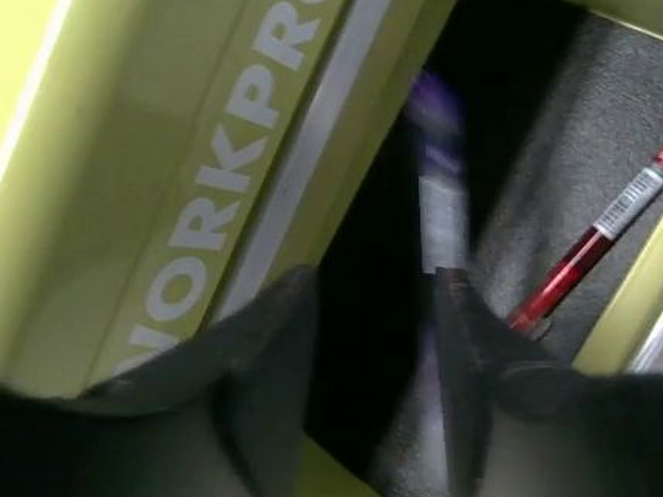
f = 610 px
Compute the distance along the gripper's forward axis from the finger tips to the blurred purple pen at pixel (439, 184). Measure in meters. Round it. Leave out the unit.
0.10
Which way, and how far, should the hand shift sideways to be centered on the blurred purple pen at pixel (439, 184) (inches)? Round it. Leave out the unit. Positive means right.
1
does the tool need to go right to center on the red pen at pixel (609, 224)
yes
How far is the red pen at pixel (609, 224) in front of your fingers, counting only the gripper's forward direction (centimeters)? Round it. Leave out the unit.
6
